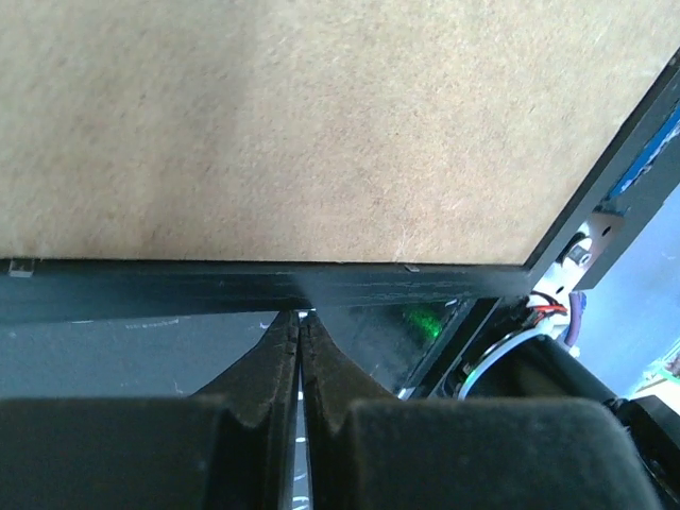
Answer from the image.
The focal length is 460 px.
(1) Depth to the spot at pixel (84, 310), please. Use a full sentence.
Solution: From the lens, the spot at pixel (84, 310) is about 4.1 inches away.
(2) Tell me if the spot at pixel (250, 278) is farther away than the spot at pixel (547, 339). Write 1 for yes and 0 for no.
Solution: 0
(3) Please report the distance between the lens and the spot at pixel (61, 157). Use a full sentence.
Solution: The spot at pixel (61, 157) has a depth from the camera of 3.3 inches.
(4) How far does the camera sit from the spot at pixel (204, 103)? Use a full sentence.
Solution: The depth of the spot at pixel (204, 103) is 3.6 inches.
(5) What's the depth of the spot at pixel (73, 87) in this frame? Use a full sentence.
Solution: The distance between the lens and the spot at pixel (73, 87) is 3.0 inches.
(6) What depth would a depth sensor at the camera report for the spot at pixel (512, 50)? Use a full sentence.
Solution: The depth of the spot at pixel (512, 50) is 5.1 inches.
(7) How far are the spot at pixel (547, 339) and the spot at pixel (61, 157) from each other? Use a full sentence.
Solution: Measured point to point, the spot at pixel (547, 339) and the spot at pixel (61, 157) are 9.7 inches apart.
